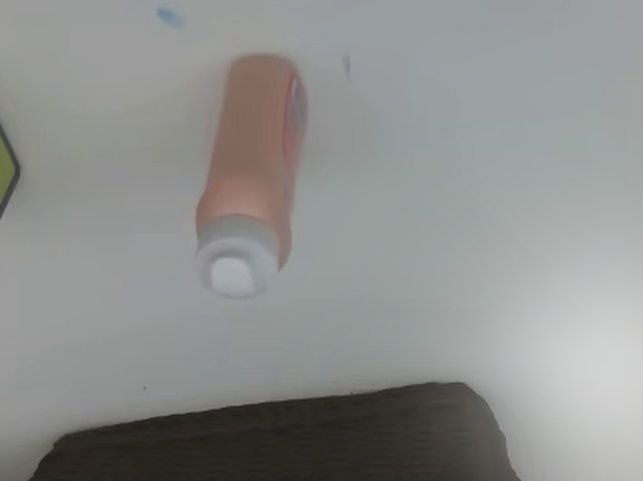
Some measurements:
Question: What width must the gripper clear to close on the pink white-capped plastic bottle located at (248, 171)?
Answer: approx. 3.1 cm

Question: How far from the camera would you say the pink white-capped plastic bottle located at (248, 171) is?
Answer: approx. 35.8 cm

